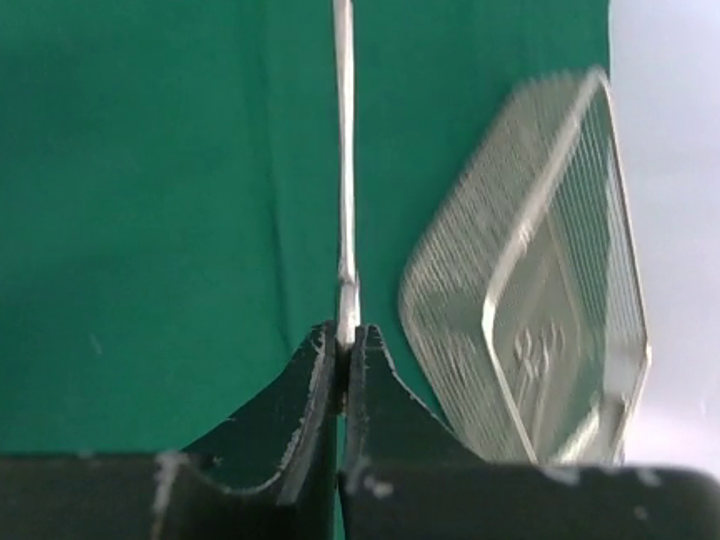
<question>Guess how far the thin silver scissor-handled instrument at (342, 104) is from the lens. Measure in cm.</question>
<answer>32.6 cm</answer>
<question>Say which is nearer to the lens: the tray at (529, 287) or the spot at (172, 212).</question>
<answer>The spot at (172, 212)</answer>
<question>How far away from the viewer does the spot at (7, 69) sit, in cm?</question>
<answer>20.7 cm</answer>
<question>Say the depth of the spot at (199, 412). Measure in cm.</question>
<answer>28.5 cm</answer>
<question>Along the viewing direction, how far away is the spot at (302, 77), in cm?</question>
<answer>31.4 cm</answer>
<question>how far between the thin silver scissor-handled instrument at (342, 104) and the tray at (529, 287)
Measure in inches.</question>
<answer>11.7 in</answer>
